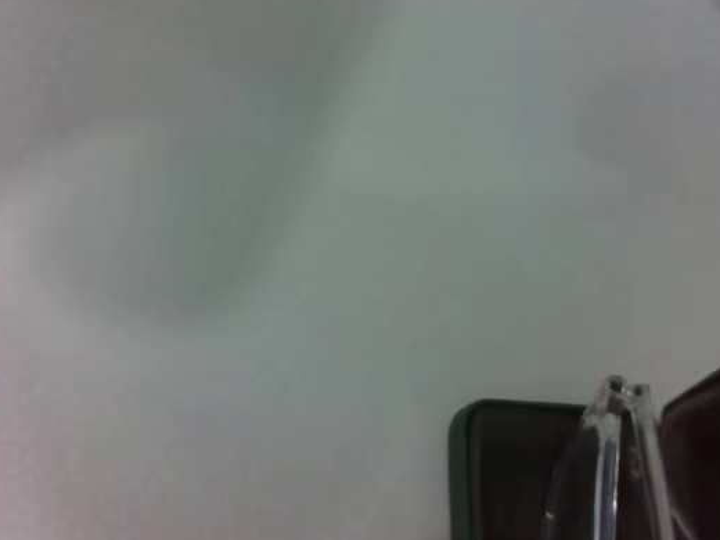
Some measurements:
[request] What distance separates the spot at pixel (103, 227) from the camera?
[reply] 10.1 in
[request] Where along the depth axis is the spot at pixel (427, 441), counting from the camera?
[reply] 10.2 in
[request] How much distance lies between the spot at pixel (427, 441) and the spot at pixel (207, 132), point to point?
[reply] 4.8 in
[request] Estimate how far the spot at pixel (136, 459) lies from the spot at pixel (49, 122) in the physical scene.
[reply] 4.2 in
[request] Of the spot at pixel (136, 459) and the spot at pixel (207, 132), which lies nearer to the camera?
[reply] The spot at pixel (136, 459)
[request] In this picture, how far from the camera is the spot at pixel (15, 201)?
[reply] 9.9 in
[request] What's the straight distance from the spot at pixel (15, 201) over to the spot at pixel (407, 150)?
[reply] 5.0 in
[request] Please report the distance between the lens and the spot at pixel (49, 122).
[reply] 10.3 in
